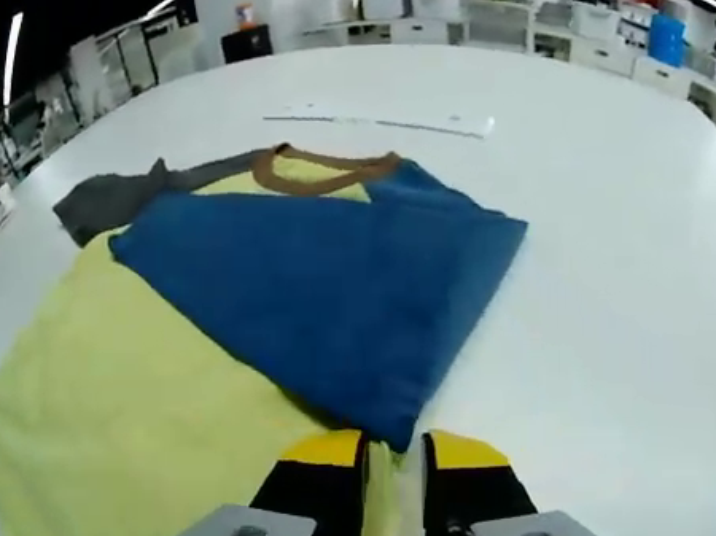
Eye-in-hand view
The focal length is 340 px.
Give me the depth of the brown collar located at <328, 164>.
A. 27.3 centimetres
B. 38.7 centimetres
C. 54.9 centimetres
A

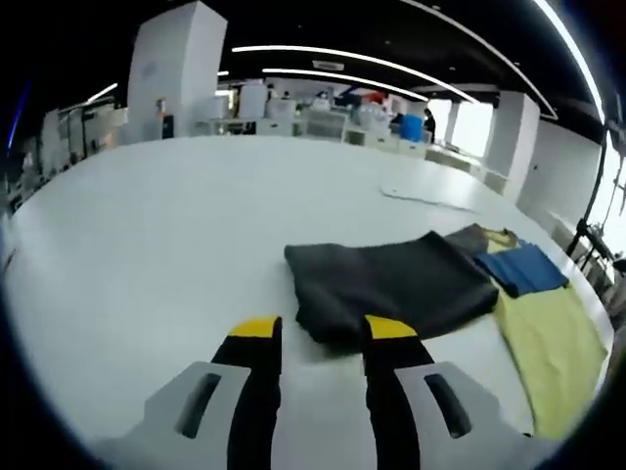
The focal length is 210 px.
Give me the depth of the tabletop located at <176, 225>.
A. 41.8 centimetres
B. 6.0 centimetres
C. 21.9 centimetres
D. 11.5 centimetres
C

